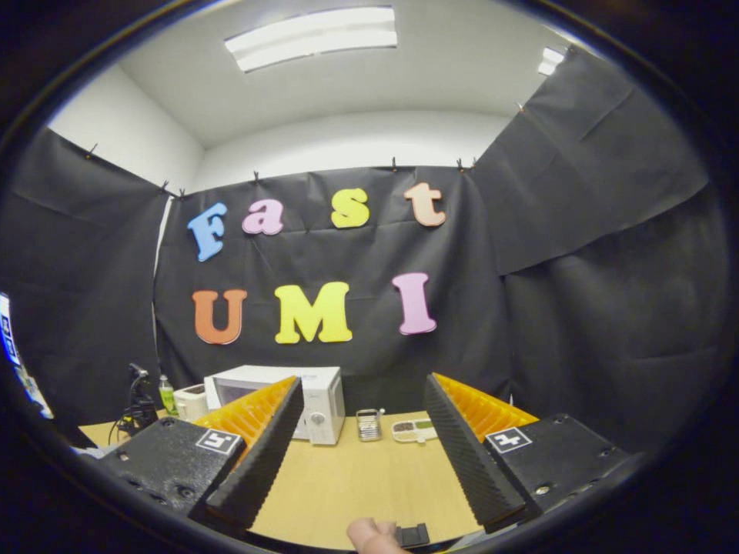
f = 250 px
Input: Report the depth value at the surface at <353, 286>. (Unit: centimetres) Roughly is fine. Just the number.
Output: 110
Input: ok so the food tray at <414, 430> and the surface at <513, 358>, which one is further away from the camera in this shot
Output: surface at <513, 358>
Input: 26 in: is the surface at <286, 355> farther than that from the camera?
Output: yes
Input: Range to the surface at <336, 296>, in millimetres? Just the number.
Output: 1082
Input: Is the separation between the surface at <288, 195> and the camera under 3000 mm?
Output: yes
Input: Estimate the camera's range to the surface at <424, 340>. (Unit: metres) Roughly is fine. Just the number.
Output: 1.03
